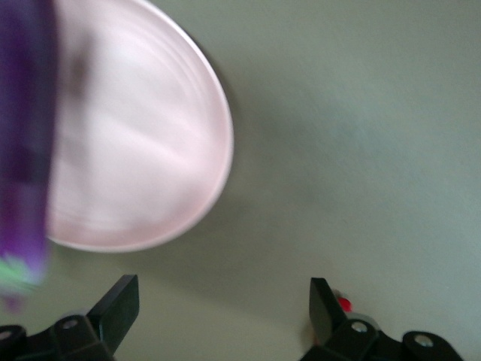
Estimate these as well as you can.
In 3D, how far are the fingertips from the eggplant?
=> about 0.192 metres
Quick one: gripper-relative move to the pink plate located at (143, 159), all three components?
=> 0.071 metres left, 0.075 metres up and 0.079 metres forward
